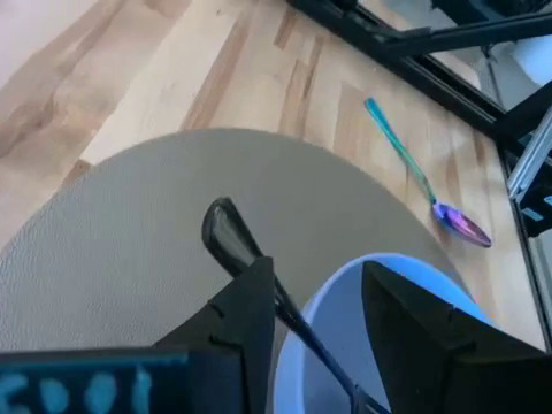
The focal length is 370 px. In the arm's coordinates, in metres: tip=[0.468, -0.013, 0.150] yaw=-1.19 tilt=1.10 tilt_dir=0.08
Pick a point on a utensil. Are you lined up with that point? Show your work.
Utensil: at (227, 235)
Going straight down, the gripper lands at: (184, 380)
Offset right in the image ≈ -0.025 m (measured parallel to the ground, though from here the point appears right of the landing spot)
Offset up in the image ≈ 0.014 m
Image right, in the arm's axes = (cos(yaw), sin(yaw)) = (cos(-1.19), sin(-1.19)) = (0.372, -0.928)
Image up, in the arm's axes = (-sin(yaw), cos(yaw)) = (0.928, 0.372)
Move = offset right · image right + offset up · image up = -0.025 · (0.372, -0.928) + 0.014 · (0.928, 0.372) = (0.004, 0.028) m
Target = tip + move = (0.468, -0.013) + (0.004, 0.028) = (0.472, 0.015) m
Length of the move = √(0.004² + 0.028²) = 0.028 m
Lined up (within 0.02 m)? 0.028 ≥ 0.02, so no
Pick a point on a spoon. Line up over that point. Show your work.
Spoon: at (423, 183)
Going straight down, the gripper lands at: (184, 380)
Offset right in the image ≈ 0.229 m
Offset up in the image ≈ 0.231 m
Image right, in the arm's axes = (cos(yaw), sin(yaw)) = (cos(-1.19), sin(-1.19)) = (0.372, -0.928)
Image up, in the arm's axes = (-sin(yaw), cos(yaw)) = (0.928, 0.372)
Move = offset right · image right + offset up · image up = 0.229 · (0.372, -0.928) + 0.231 · (0.928, 0.372) = (0.300, -0.127) m
Target = tip + move = (0.468, -0.013) + (0.300, -0.127) = (0.768, -0.140) m
Length of the move = √(0.300² + (-0.127)²) = 0.326 m
Lined up to begin with (within 0.02 m)? 0.326 ≥ 0.02, so no
